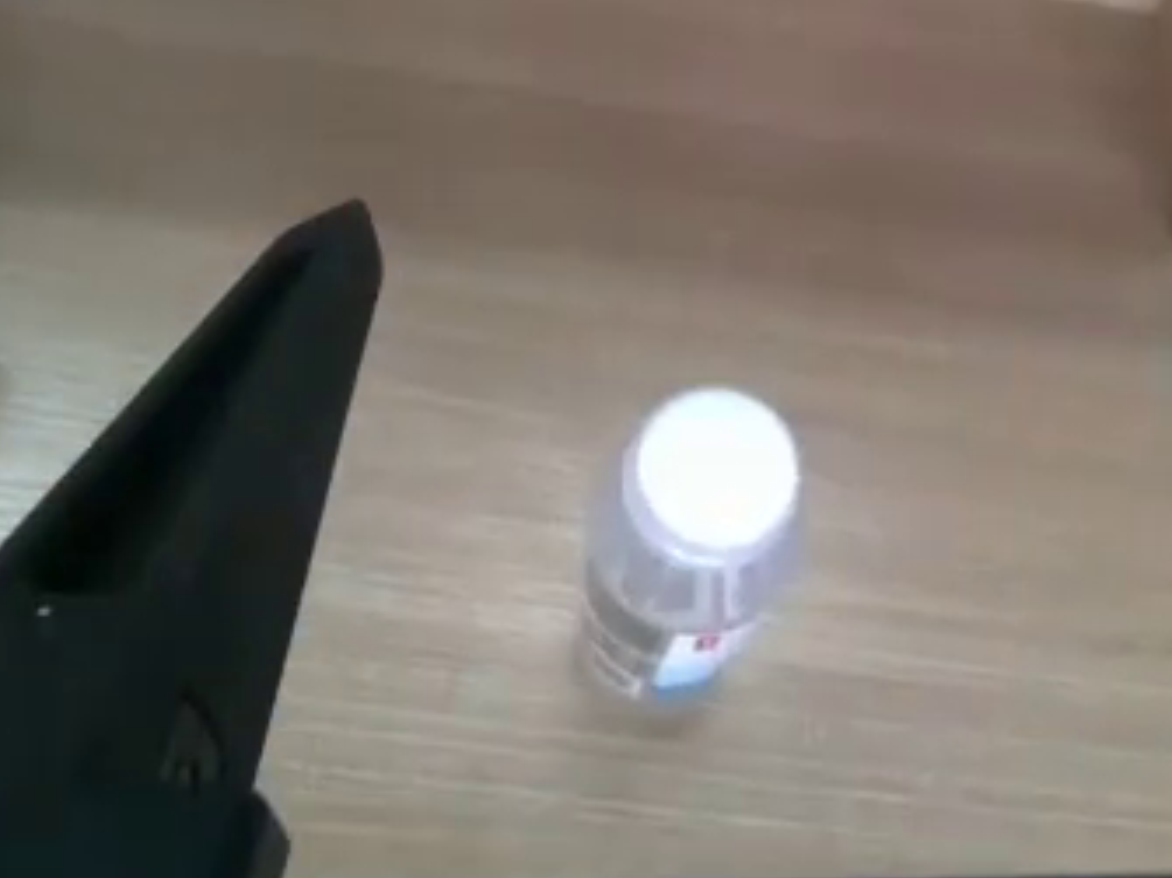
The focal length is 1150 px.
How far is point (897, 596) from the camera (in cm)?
46.7
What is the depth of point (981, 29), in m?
0.614
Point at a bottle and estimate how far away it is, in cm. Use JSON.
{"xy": [690, 533], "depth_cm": 25.6}
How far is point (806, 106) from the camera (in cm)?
56.8
